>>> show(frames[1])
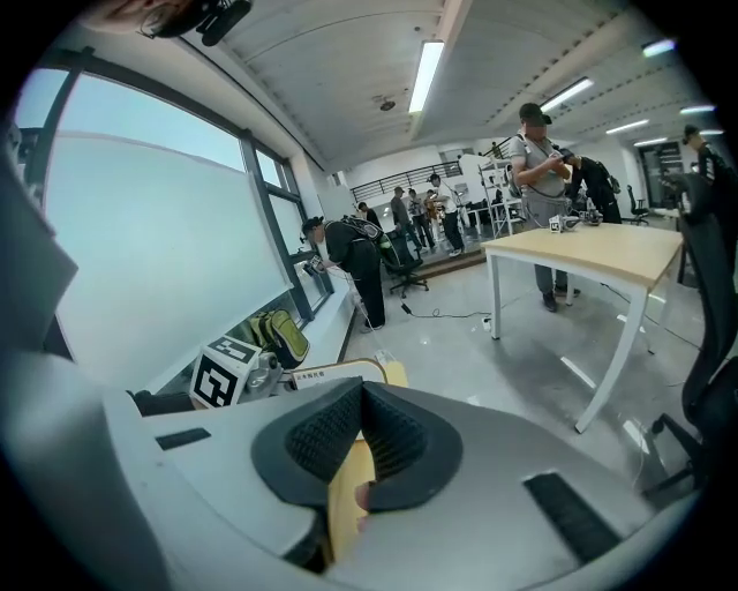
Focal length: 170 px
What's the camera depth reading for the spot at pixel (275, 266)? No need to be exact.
1.5 m
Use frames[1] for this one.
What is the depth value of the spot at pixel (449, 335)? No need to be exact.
1.4 m
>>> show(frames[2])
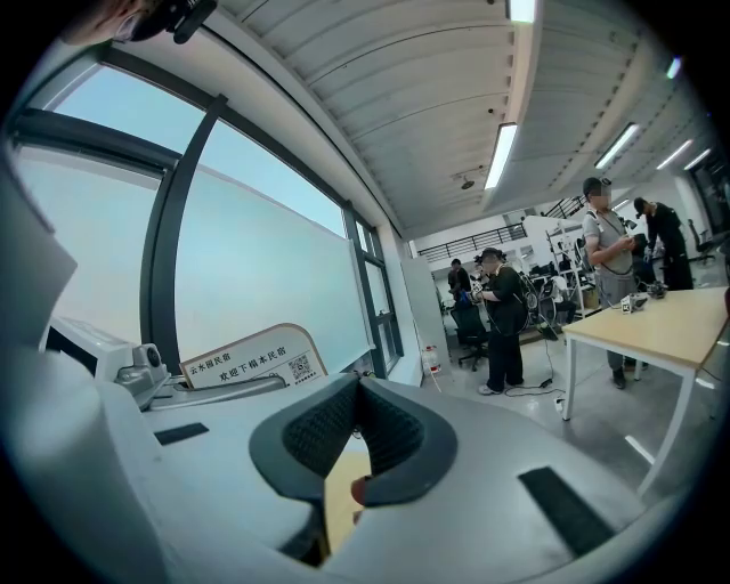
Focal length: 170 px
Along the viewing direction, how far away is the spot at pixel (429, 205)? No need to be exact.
2.9 m
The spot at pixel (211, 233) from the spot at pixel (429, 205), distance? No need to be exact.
3.3 m
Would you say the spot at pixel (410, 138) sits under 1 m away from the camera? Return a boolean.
False
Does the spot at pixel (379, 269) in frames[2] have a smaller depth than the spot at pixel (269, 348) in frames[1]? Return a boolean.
False
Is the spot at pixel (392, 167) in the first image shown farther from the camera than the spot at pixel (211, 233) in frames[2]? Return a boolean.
True
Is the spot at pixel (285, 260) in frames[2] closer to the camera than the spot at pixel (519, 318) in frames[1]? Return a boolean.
True
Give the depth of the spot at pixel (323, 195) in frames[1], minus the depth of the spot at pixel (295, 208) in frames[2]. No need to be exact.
0.9 m
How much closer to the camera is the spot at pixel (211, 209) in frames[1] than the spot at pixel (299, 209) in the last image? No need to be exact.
0.4 m
